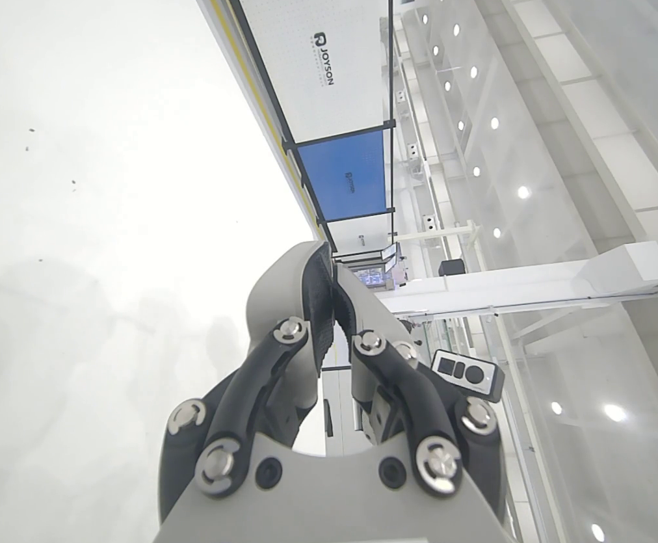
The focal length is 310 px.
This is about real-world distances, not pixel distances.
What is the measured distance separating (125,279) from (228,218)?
6.69 inches

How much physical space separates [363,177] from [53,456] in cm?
302.0

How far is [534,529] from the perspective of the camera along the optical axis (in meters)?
3.976

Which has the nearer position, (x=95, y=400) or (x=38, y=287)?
(x=38, y=287)

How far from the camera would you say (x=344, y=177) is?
2.928 metres

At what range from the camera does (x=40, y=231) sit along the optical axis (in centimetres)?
15.0

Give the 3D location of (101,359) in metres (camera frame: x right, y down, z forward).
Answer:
(-0.137, 0.053, 0.176)

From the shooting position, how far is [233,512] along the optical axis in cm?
6.2

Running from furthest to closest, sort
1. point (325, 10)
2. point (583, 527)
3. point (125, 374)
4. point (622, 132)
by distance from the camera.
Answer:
1. point (583, 527)
2. point (622, 132)
3. point (325, 10)
4. point (125, 374)

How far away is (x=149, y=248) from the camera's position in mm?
225

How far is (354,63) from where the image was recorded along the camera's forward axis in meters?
1.992

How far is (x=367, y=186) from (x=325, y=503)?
3.157 meters

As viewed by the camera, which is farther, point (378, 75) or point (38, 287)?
point (378, 75)

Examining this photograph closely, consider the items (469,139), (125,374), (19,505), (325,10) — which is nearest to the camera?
(19,505)

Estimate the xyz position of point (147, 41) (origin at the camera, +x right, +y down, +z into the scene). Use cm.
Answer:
(-15.5, -19.7, 24.3)

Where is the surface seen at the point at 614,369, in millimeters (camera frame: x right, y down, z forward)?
(2791, 948, 2844)

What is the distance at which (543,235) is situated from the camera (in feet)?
11.959

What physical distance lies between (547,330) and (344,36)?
13.140 feet

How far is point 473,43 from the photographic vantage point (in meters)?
4.361

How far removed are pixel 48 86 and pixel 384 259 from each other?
407.7 centimetres

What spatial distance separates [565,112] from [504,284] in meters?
1.967

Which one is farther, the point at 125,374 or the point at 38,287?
the point at 125,374

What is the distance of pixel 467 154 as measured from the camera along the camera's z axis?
4.834m
